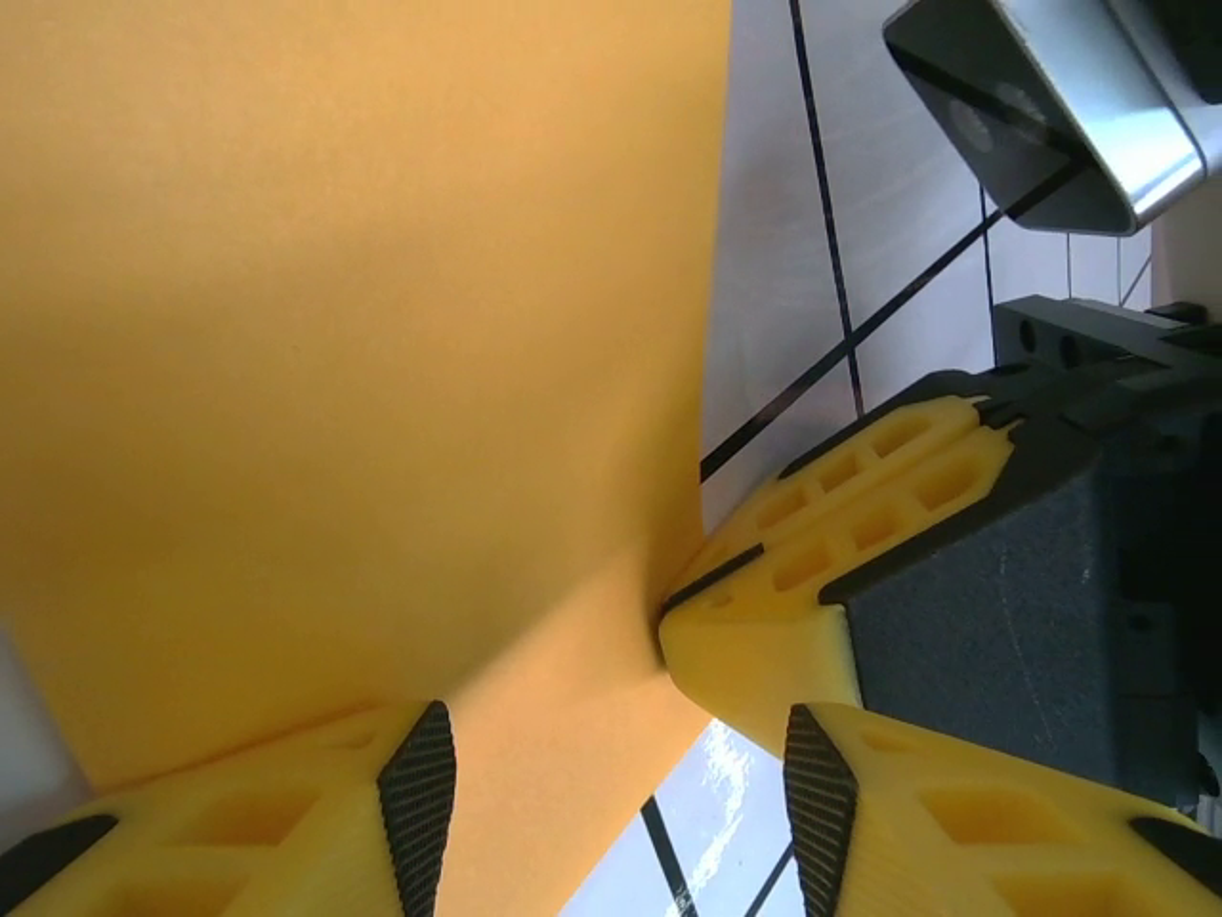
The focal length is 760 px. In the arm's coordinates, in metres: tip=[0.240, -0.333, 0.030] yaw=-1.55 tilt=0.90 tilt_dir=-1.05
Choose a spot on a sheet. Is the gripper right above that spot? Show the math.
Sheet: pixel (344, 344)
Spot straight below the gripper: (503, 692)
Gap right in the picture ≈ -0.024 m
Gap up in the picture ≈ 0.048 m
Picture right, in the arm's axes = (cos(yaw), sin(yaw)) = (cos(-1.55), sin(-1.55)) = (0.021, -1.000)
Picture up, in the arm's axes = (-sin(yaw), cos(yaw)) = (1.000, 0.021)
Move = gap right · picture right + gap up · picture up = -0.024 · (0.021, -1.000) + 0.048 · (1.000, 0.021) = (0.047, 0.025) m
New position = tip + move = (0.240, -0.333) + (0.047, 0.025) = (0.287, -0.308) m
Length of the move = √(0.047² + 0.025²) = 0.053 m
Lined up (within 0.02 m)? 0.053 ≥ 0.02, so no
